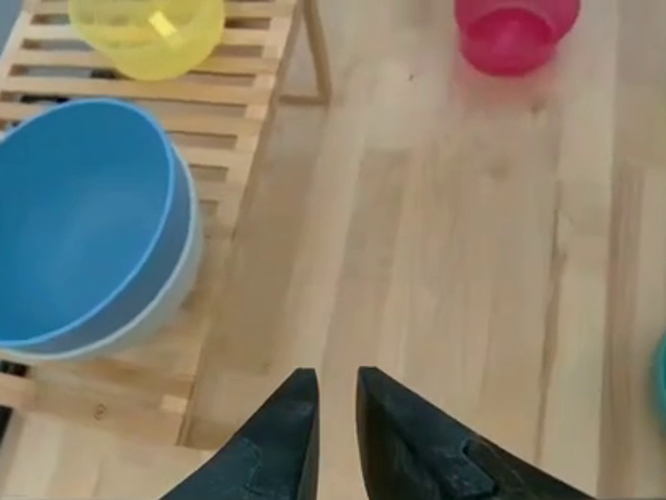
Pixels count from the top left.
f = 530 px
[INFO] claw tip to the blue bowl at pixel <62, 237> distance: 282 mm
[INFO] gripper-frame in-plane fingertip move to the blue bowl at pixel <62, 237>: 158 mm left and 22 mm down
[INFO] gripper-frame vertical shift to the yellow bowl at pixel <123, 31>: 111 mm up
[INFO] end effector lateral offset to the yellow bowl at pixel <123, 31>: 144 mm left
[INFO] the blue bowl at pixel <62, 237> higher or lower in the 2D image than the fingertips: higher
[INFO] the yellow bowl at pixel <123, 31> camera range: 409 mm
